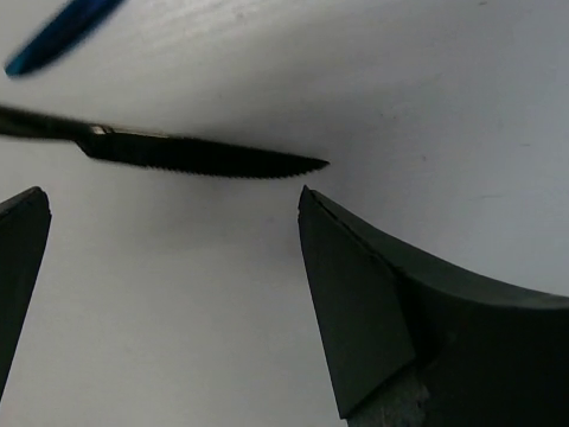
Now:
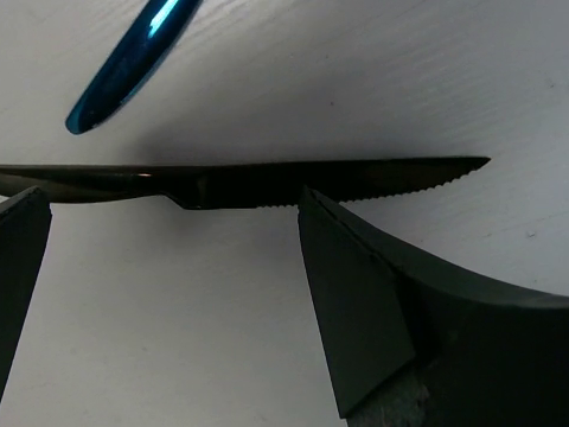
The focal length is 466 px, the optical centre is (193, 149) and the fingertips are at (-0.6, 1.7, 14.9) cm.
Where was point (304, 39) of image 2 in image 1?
[206, 40]
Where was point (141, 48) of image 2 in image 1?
[81, 18]
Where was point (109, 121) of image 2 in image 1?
[40, 71]
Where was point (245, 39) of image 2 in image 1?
[162, 30]
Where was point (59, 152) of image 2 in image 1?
out of view
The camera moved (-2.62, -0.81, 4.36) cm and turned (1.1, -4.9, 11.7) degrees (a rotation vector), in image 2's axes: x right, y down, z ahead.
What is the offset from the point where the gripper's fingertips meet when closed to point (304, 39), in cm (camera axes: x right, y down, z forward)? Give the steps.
Match in image 1: (206, 40)
Lens distortion: small
With the camera's turn undone = (206, 40) rotated by (-1.1, 4.9, -11.7) degrees = (224, 44)
Parallax in x = 224 - 304 = -80 px
Pixels from centre = 224 - 193 = 31 px
Depth = (focal length × move right - pixels from centre × move ahead) / parallax = (466 × (-2.62) - 31 × 4.36) / (-80) = (-1220.92 - 135.16) / (-80) = -1356.08 / (-80) = 17.0 cm
Right of the camera = (x - centre x) × depth / focal length = (304 - 193) × 17.0 / 466 = 4.0 cm
Down from the camera = (y - centre y) × depth / focal length = (39 - 149) × 17.0 / 466 = -4.0 cm
Offset = (right, down, depth) - fingertips = (4.0, -4.0, 17.0) - (-0.6, 1.7, 14.9) = (4.6, -5.7, 2.1) cm
Between the fingers? no
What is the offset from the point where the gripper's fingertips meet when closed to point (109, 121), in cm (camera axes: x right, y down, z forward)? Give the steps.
Match in image 1: (40, 71)
Lens distortion: small
With the camera's turn undone = (40, 71) rotated by (-1.1, 4.9, -11.7) degrees = (72, 110)
Parallax in x = 72 - 109 = -37 px
Pixels from centre = 72 - 193 = -121 px
Depth = (focal length × move right - pixels from centre × move ahead) / parallax = (466 × (-2.62) - (-121) × 4.36) / (-37) = (-1220.92 - (-527.56)) / (-37) = -693.36 / (-37) = 18.7 cm
Right of the camera = (x - centre x) × depth / focal length = (109 - 193) × 18.7 / 466 = -3.4 cm
Down from the camera = (y - centre y) × depth / focal length = (121 - 149) × 18.7 / 466 = -1.1 cm
Offset = (right, down, depth) - fingertips = (-3.4, -1.1, 18.7) - (-0.6, 1.7, 14.9) = (-2.8, -2.8, 3.8) cm
Between the fingers? no
